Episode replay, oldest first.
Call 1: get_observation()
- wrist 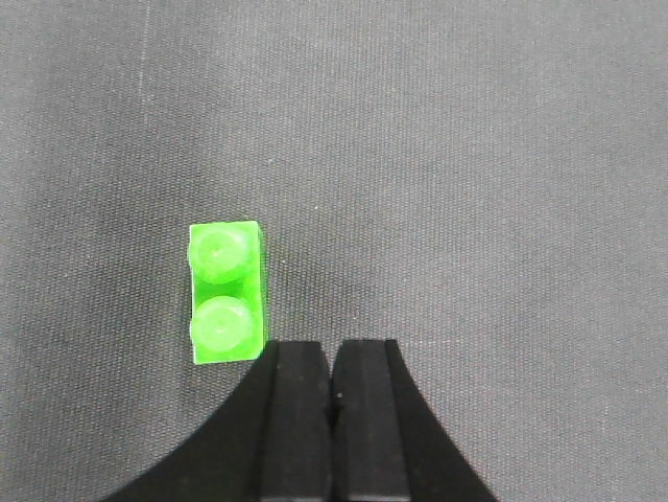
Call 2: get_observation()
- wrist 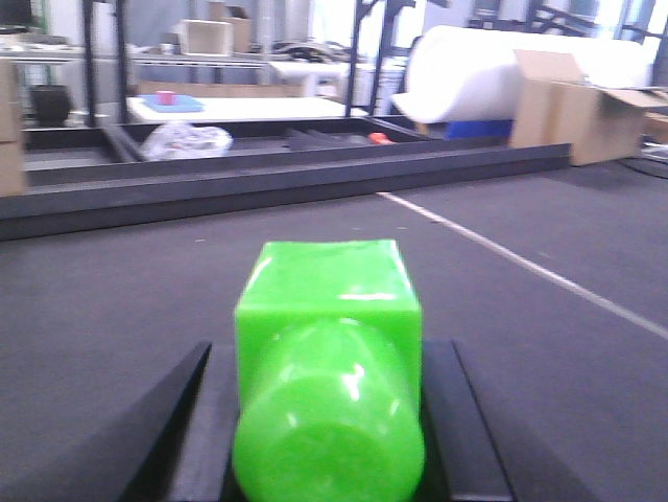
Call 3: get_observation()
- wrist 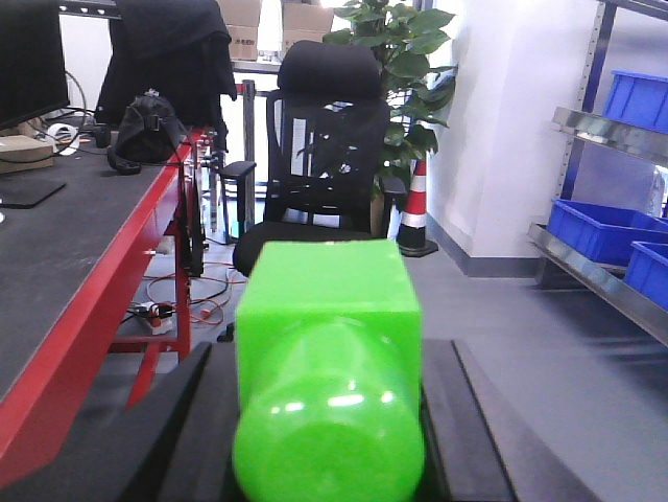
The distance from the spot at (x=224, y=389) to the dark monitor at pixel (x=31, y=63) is 122.3 centimeters.
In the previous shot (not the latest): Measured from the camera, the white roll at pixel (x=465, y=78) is 168.1 centimeters away.
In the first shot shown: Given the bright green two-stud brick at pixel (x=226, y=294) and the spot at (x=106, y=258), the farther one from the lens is the spot at (x=106, y=258).
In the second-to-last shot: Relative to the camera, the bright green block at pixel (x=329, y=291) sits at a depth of 10.3 centimeters.
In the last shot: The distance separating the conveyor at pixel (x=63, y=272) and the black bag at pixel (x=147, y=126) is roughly 62.8 centimeters.
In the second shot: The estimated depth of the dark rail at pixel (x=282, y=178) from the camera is 105.7 centimeters.
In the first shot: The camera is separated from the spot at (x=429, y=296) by 25.9 centimeters.
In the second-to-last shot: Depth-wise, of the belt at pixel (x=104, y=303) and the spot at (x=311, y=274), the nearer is the spot at (x=311, y=274).
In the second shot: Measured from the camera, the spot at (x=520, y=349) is 67.6 centimeters away.
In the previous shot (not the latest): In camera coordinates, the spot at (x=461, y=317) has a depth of 73.8 centimeters.
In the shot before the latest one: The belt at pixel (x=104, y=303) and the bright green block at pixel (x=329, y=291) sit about 68.2 centimeters from each other.
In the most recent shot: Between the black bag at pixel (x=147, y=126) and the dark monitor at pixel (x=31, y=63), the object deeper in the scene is the black bag.
